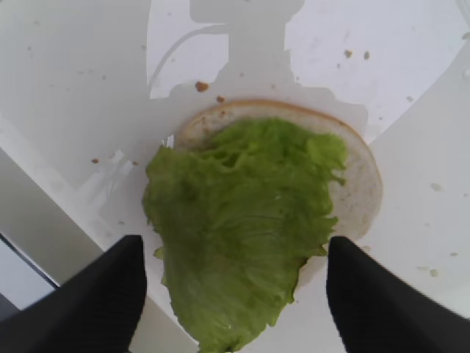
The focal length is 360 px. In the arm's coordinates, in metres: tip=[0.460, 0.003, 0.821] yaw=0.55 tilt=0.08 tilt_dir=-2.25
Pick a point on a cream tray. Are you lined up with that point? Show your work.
Cream tray: at (411, 89)
Going straight down, the gripper lands at: (238, 244)
Offset right in the image ≈ 0.063 m
Offset up in the image ≈ 0.051 m
Image right, in the arm's axes = (cos(yaw), sin(yaw)) = (cos(0.55), sin(0.55)) = (0.853, 0.523)
Image up, in the arm's axes = (-sin(yaw), cos(yaw)) = (-0.523, 0.853)
Move = offset right × image right + offset up × image up = 0.063 × (0.853, 0.523) + 0.051 × (-0.523, 0.853) = (0.027, 0.076) m
New position = tip + move = (0.460, 0.003) + (0.027, 0.076) = (0.487, 0.079) m
Distance to move = √(0.027² + 0.076²) = 0.081 m
Lined up (within 0.02 m)? 0.081 ≥ 0.02, so no
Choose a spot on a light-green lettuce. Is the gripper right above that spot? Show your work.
Light-green lettuce: at (242, 221)
Going straight down, the gripper lands at: (238, 244)
Offset right in the image ≈ 0.000 m
Offset up in the image ≈ 0.008 m
Image right, in the arm's axes = (cos(yaw), sin(yaw)) = (cos(0.55), sin(0.55)) = (0.853, 0.523)
Image up, in the arm's axes = (-sin(yaw), cos(yaw)) = (-0.523, 0.853)
Move = offset right × image right + offset up × image up = 0.000 × (0.853, 0.523) + 0.008 × (-0.523, 0.853) = (-0.004, 0.007) m
New position = tip + move = (0.460, 0.003) + (-0.004, 0.007) = (0.456, 0.010) m
Distance to move = √((-0.004)² + 0.007²) = 0.008 m
Lined up (within 0.02 m)? 0.008 < 0.02, so yes
